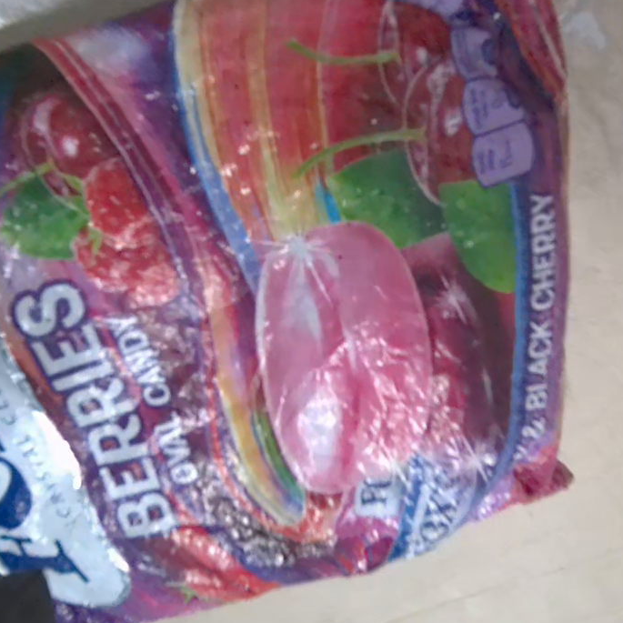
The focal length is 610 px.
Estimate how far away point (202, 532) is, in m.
0.118
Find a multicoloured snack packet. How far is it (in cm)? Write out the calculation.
Position in the image: (183, 249)
Opposite edges: (92, 27), (243, 597)
Size in the image = √((243 − 92)² + (597 − 27)²) = 590 px
Real size ≈ 10.5 cm
Depth = focal length × real size / size in the image = 610 × 10.5 / 590 = 10.9 cm
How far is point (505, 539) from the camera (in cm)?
20.0
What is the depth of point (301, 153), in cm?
9.7
